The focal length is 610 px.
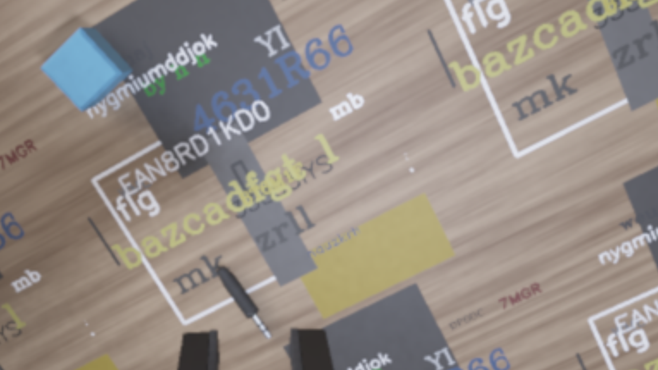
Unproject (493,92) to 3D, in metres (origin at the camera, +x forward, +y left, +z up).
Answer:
(0.260, -0.066, 0.038)

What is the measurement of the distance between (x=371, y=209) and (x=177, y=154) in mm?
87

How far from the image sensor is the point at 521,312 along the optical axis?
286 mm

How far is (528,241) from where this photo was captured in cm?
27.8

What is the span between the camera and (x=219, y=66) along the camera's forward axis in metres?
0.247

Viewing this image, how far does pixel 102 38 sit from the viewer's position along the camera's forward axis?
23.5cm

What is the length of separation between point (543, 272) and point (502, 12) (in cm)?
11.4

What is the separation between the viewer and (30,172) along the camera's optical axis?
9.79 inches

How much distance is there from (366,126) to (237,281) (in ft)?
0.286

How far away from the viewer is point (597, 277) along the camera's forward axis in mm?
285

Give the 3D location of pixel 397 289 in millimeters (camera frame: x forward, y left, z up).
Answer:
(278, -30, -47)

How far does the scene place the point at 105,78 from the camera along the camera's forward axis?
22.2 centimetres

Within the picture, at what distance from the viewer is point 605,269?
28.4 centimetres
